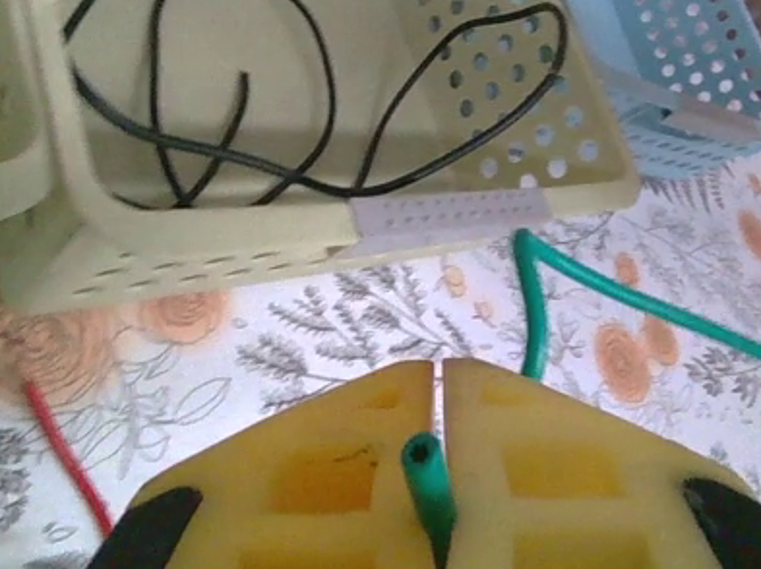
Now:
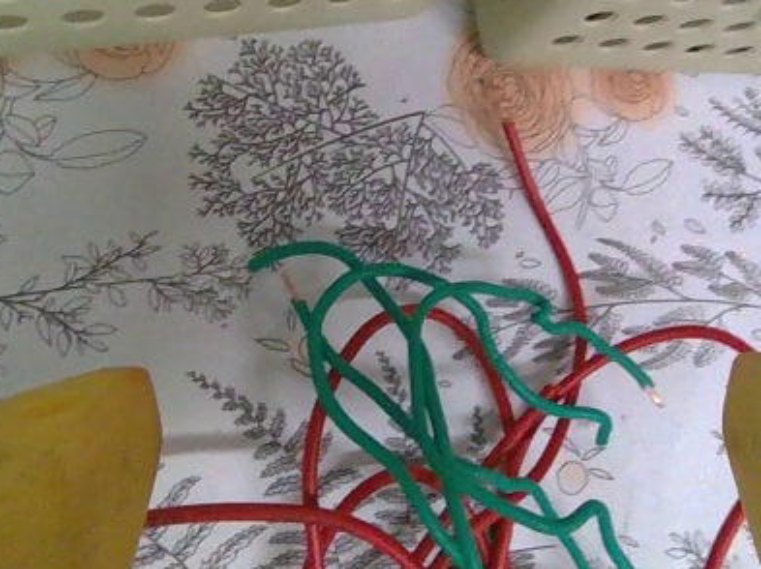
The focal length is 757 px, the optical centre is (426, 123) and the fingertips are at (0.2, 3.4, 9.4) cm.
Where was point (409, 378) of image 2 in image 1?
out of view
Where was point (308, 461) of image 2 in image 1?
out of view
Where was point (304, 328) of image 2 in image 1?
out of view
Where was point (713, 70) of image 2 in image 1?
[267, 280]
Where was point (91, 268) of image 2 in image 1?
out of view
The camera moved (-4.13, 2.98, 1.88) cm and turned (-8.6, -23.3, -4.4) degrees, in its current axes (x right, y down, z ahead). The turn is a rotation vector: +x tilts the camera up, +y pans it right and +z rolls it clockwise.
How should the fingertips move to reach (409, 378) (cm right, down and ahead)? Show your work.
In image 1: out of view, so can't triangulate
Depth by eye ≈ 14.6 cm
Right of the camera = (x - centre x) · depth / focal length = (409 - 426) · 14.6 / 757 = -0.3 cm
Down from the camera = (y - centre y) · depth / focal length = (378 - 123) · 14.6 / 757 = 4.9 cm
Offset = (right, down, depth) - fingertips = (-0.3, 4.9, 14.6) - (0.2, 3.4, 9.4) = (-0.5, 1.5, 5.2) cm
Would closing now pinch that exact spot? no
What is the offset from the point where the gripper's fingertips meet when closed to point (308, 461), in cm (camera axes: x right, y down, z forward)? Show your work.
In image 1: out of view, so can't triangulate
Depth by eye ≈ 16.2 cm
Right of the camera = (x - centre x) · depth / focal length = (308 - 426) · 16.2 / 757 = -2.5 cm
Down from the camera = (y - centre y) · depth / focal length = (461 - 123) · 16.2 / 757 = 7.2 cm
Offset = (right, down, depth) - fingertips = (-2.5, 7.2, 16.2) - (0.2, 3.4, 9.4) = (-2.7, 3.8, 6.8) cm
Would closing now pinch that exact spot? no
